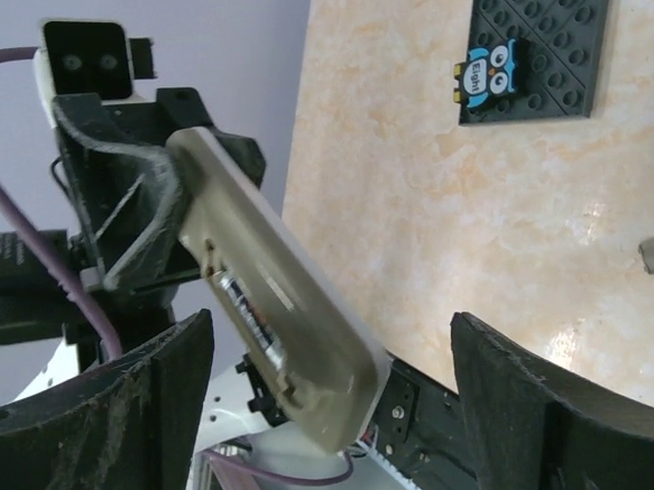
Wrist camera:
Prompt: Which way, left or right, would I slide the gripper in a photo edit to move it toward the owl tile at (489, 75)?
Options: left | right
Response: right

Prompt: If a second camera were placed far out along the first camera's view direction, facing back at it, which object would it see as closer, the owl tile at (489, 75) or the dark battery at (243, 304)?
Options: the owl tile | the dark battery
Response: the owl tile

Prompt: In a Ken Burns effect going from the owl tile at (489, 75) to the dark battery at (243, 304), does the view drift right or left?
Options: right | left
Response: left

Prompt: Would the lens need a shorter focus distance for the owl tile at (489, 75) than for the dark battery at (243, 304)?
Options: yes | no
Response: no

